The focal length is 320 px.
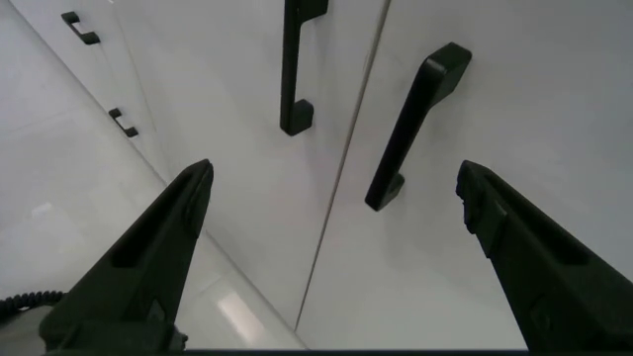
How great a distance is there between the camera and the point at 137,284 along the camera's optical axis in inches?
2.71

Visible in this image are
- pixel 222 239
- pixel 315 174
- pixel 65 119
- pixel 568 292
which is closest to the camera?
pixel 568 292

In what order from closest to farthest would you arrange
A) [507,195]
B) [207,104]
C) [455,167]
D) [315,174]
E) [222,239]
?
[507,195] < [455,167] < [315,174] < [207,104] < [222,239]

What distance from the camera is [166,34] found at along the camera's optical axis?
335 mm

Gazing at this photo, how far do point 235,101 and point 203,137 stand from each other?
14.1 cm

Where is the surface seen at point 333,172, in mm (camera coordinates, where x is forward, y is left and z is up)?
(230, -14, 4)

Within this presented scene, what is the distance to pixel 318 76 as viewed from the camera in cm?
19.1

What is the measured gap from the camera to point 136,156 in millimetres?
917

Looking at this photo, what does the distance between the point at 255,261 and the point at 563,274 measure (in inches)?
19.38

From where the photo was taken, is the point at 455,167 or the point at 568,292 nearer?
the point at 568,292

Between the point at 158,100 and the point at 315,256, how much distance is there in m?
0.34

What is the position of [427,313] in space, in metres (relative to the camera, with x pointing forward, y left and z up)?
(0.228, -0.080, -0.095)

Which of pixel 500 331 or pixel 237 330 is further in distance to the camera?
pixel 237 330

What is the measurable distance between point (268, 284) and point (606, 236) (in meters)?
0.49

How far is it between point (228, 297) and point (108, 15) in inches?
22.20

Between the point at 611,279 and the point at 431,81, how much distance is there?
0.07 meters

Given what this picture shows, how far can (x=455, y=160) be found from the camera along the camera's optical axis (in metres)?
0.15

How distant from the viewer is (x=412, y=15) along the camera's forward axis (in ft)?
0.43

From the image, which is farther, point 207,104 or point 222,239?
point 222,239

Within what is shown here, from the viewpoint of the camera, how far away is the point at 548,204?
0.13 m

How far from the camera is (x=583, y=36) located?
0.09 m

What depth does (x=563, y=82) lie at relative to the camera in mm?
103

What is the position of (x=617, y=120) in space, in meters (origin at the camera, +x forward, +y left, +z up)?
(0.098, -0.092, 0.018)
